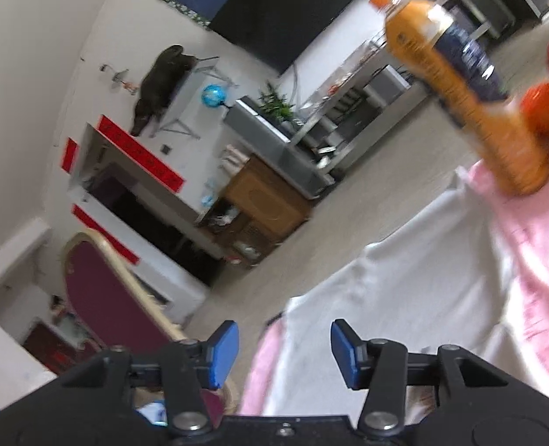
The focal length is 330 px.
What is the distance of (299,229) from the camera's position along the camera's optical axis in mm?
2398

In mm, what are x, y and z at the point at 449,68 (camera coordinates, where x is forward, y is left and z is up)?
(270, -174, 161)

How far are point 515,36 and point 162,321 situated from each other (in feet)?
7.656

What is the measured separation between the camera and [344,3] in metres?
1.769

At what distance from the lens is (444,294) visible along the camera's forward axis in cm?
34.0

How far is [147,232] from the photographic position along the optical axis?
12.472ft

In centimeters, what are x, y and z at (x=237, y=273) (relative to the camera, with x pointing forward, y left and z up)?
(311.2, 35.9, -48.6)

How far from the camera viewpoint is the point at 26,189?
3.189 metres

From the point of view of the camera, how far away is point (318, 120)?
7.262 ft

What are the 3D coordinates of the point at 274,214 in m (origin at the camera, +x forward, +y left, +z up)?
(2.420, 0.003, 0.060)

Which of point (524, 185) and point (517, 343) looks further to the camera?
point (524, 185)

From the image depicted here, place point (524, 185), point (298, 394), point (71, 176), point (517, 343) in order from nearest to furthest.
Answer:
point (517, 343), point (524, 185), point (298, 394), point (71, 176)

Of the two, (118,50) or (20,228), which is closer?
(118,50)

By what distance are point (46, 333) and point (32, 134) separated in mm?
3390

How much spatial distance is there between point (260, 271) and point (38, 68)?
270.1cm

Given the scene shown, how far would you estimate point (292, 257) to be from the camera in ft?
6.953

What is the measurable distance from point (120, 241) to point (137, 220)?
342 mm

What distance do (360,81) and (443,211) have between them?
71.89 inches

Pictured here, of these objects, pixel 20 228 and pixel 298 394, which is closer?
pixel 298 394

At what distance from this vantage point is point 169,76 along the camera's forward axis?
2163mm

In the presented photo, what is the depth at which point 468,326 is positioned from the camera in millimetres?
275

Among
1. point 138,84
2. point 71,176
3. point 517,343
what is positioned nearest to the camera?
point 517,343

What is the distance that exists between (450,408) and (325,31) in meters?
2.336
